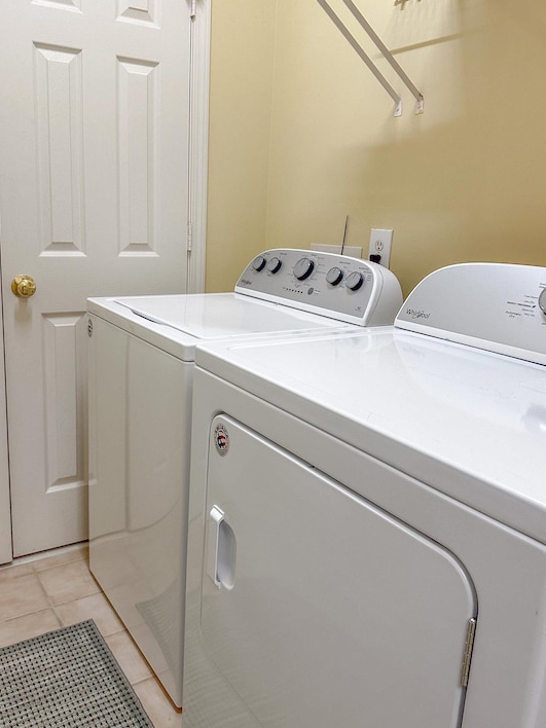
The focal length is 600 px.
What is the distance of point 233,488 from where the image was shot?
1.03 meters

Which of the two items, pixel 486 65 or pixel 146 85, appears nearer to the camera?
pixel 486 65

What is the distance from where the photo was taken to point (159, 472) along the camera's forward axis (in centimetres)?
136

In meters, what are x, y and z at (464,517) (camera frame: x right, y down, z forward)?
(0.19, 0.16, 0.62)

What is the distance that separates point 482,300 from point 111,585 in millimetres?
1296

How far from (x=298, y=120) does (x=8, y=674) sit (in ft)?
5.98

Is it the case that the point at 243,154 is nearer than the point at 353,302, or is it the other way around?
the point at 353,302

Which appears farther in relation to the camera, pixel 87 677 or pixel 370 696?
pixel 87 677

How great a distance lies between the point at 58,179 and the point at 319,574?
145 centimetres

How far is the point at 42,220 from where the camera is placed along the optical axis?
1.79m

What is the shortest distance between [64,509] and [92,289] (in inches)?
29.2

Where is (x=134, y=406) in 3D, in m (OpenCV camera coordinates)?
(-0.34, 0.10, 1.47)

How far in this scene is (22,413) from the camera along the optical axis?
1.88 m

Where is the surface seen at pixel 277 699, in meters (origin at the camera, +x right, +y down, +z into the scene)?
(0.01, 0.53, 0.96)

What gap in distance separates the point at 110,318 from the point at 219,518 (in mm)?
701

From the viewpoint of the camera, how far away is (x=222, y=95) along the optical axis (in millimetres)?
2015

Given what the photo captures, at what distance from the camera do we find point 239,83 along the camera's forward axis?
2041 millimetres

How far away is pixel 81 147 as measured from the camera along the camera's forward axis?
1801 millimetres

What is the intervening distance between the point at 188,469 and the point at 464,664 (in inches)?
28.7

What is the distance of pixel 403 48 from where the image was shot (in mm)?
1577

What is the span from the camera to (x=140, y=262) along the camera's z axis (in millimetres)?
1979

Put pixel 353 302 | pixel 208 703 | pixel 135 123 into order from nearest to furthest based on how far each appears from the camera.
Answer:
pixel 208 703
pixel 353 302
pixel 135 123

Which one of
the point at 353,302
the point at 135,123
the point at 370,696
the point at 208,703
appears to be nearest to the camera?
the point at 370,696
